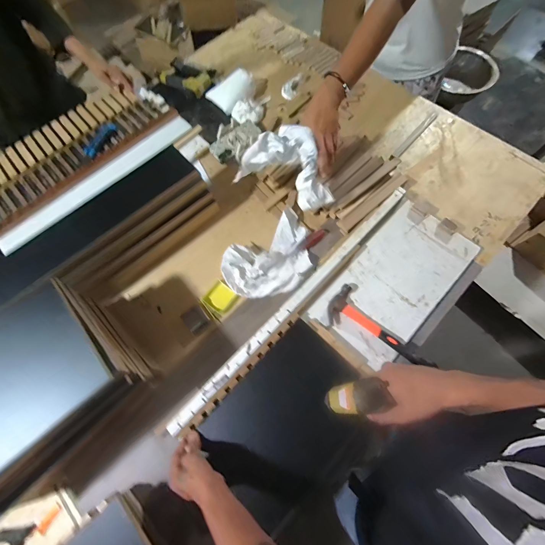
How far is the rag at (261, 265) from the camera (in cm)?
67.6
